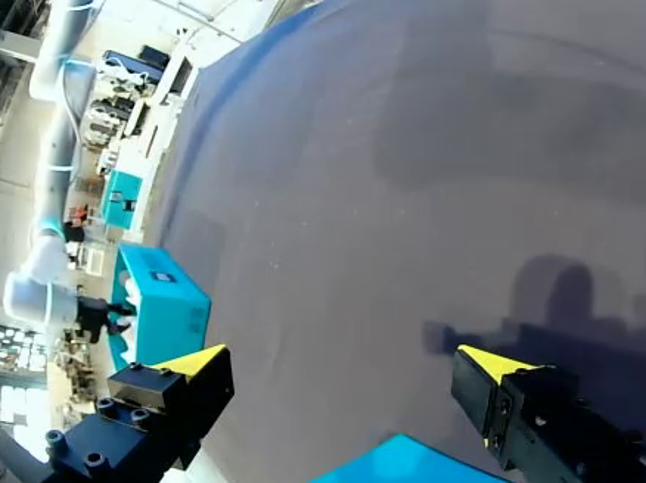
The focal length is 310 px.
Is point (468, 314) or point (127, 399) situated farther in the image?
point (468, 314)

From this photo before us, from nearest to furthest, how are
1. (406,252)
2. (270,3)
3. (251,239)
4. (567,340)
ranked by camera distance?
1. (567,340)
2. (406,252)
3. (251,239)
4. (270,3)

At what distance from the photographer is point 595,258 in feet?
0.572

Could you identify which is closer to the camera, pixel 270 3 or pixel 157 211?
pixel 157 211

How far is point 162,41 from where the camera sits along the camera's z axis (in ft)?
11.747

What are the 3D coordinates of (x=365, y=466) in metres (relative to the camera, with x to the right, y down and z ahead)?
(0.031, 0.183, 0.203)

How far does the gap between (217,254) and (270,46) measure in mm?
479

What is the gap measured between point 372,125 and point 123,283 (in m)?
0.681

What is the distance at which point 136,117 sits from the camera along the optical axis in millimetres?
4443

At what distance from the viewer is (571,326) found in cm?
17.9

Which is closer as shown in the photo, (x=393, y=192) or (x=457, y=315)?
(x=457, y=315)

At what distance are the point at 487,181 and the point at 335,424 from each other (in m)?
0.307

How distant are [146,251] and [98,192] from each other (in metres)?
7.343

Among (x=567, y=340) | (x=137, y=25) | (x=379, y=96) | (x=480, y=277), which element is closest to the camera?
(x=567, y=340)

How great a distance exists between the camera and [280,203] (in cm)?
45.2

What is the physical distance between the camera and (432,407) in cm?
24.7

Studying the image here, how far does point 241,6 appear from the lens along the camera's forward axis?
113.80 inches

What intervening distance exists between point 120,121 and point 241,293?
6.474m

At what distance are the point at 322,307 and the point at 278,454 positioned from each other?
0.240 meters

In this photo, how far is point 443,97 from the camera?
0.295 meters

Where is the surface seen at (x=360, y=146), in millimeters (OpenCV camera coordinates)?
(45, -116, 365)

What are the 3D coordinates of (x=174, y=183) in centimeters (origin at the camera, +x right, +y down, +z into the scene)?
(-44.3, -17.0, 84.2)

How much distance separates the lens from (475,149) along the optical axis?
0.863 ft
